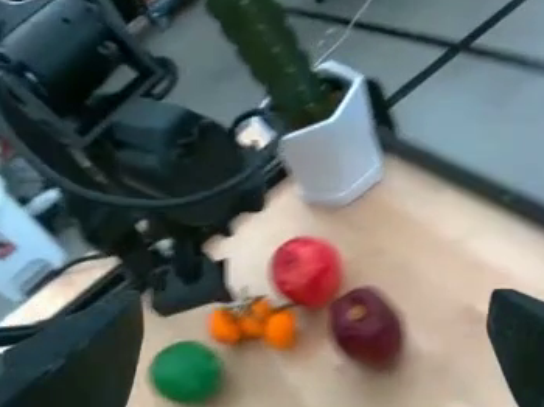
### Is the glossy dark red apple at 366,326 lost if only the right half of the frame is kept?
no

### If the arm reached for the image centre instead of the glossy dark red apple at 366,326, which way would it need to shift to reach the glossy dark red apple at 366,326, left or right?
right

